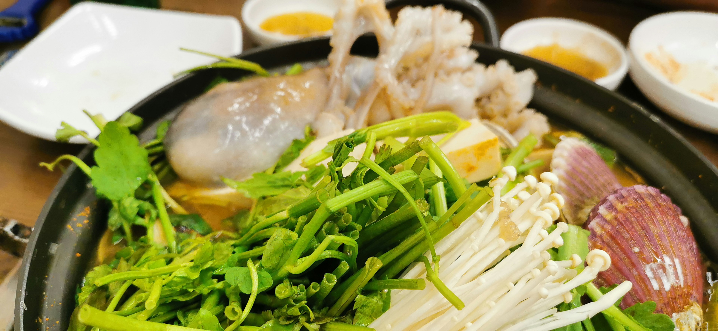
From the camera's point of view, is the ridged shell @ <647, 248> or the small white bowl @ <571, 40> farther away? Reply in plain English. The small white bowl is deeper.
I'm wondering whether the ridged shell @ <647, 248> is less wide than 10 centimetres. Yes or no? Yes
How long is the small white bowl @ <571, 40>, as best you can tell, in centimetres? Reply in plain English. It's about 9.4 centimetres long.
